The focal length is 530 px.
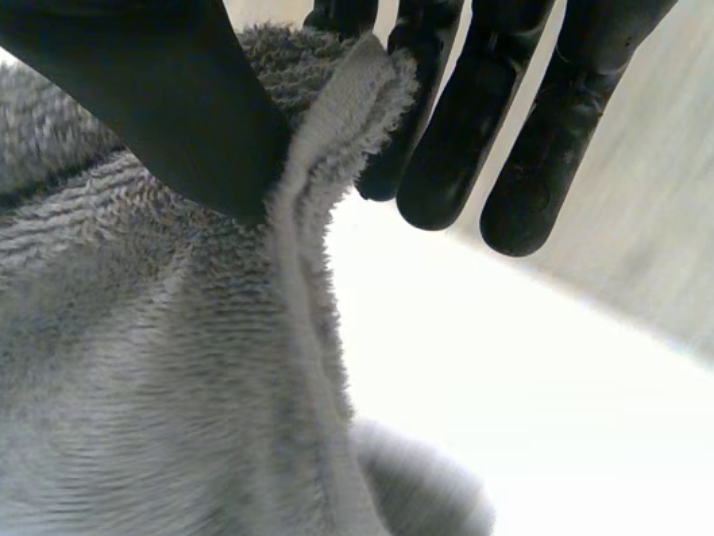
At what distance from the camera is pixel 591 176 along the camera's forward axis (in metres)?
0.573

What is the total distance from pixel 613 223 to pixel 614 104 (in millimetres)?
125

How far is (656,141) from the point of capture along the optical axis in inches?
21.05

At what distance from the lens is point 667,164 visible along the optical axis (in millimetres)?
535

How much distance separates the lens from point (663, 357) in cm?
51.7

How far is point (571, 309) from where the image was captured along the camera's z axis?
1.818 feet

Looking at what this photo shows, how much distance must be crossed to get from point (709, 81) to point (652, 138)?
0.227 feet

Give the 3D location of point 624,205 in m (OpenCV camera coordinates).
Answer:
(0.285, -0.067, 0.564)

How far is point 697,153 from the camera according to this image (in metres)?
0.520

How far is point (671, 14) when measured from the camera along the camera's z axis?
1.651 feet

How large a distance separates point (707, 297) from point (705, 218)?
0.270 ft

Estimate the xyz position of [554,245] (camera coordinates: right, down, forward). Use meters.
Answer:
(0.225, -0.027, 0.609)

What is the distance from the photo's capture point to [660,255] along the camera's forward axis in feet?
1.829

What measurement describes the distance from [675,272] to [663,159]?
0.117 m

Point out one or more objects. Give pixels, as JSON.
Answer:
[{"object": "towel", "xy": [101, 382]}]
